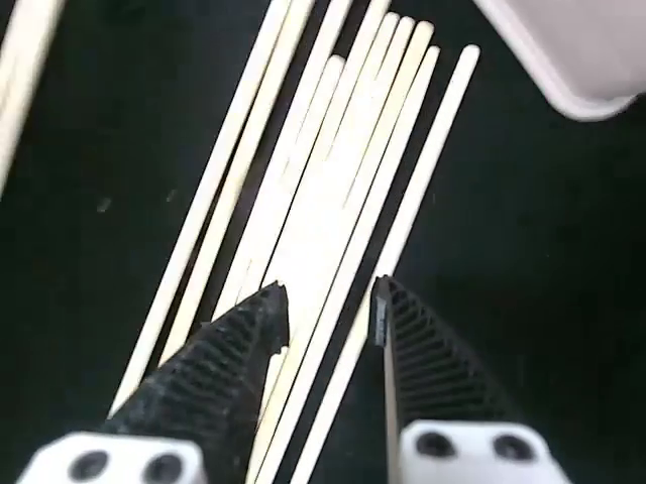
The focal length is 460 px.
camera depth of point (314, 232): 16.8 cm.
farther of point (537, 56) and point (633, 64): Point (537, 56).
point (558, 118) depth (from camera): 16.7 cm.
point (439, 257) depth from viewpoint: 17.0 cm.
sensor-to-point (124, 206) distance: 16.5 cm.
range point (633, 380) to point (124, 206): 20.3 cm.
